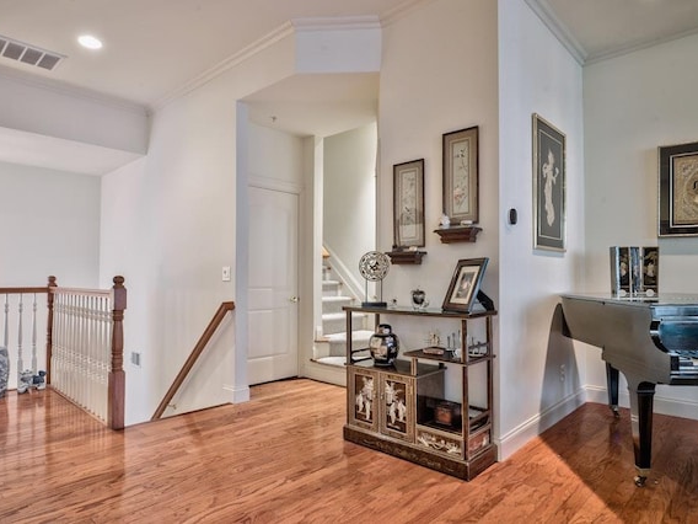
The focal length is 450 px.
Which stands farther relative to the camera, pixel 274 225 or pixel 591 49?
pixel 274 225

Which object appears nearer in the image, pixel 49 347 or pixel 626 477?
pixel 626 477

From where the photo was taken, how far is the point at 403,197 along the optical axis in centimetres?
314

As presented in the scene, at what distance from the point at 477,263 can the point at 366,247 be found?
319 cm

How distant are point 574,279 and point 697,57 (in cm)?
191

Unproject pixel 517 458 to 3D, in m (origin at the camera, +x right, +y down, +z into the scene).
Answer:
(1.04, 1.20, 2.70)

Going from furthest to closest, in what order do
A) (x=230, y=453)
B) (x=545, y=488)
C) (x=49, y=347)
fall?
(x=49, y=347)
(x=230, y=453)
(x=545, y=488)

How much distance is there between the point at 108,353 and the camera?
11.8 ft

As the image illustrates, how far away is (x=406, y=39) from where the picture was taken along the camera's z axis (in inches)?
125

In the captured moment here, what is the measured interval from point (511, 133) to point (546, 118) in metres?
0.71

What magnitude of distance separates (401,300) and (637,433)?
1551mm

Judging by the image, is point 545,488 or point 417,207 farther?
point 417,207

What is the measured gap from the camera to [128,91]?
4.77 metres

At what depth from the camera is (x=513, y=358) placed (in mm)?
2795

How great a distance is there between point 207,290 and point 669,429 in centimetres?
393

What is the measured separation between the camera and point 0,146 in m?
4.95

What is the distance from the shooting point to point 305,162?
5069 millimetres

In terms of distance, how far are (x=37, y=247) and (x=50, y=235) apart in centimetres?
22

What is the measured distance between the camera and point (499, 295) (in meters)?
2.66

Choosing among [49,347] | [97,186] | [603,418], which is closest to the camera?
[603,418]

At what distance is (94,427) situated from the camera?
3324 millimetres

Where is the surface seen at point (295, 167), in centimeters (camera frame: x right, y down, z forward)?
(-60, -106, 503)

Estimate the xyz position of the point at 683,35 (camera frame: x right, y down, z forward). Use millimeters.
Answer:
(2577, -1744, 3363)
